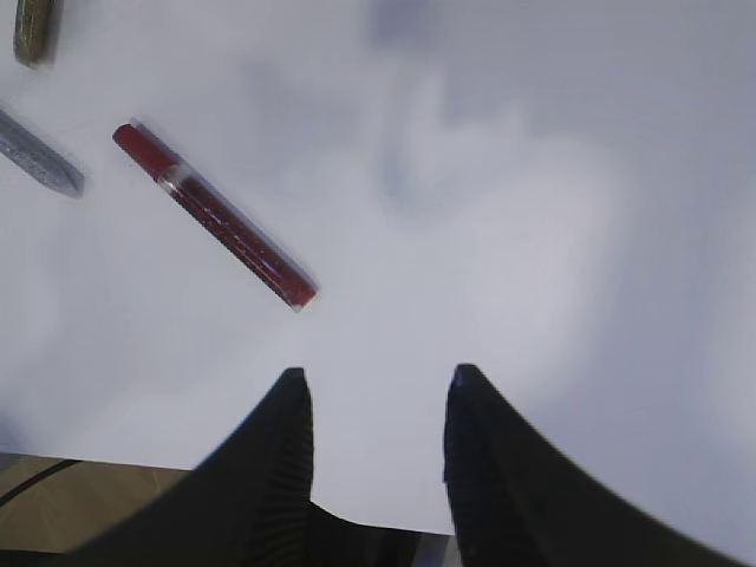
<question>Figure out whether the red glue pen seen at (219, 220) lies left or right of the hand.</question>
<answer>left</answer>
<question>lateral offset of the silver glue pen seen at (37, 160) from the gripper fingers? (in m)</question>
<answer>left: 0.181 meters</answer>
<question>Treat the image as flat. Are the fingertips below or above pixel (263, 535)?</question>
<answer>above</answer>
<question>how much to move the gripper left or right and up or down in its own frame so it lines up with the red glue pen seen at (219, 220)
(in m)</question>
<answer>left: 0.075 meters, down: 0.029 meters</answer>
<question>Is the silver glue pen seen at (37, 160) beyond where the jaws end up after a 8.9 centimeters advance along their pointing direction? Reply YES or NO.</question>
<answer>YES</answer>
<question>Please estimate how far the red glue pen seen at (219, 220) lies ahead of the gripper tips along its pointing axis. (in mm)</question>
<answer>approximately 177 millimeters</answer>
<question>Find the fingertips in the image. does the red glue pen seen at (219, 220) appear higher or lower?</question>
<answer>higher</answer>
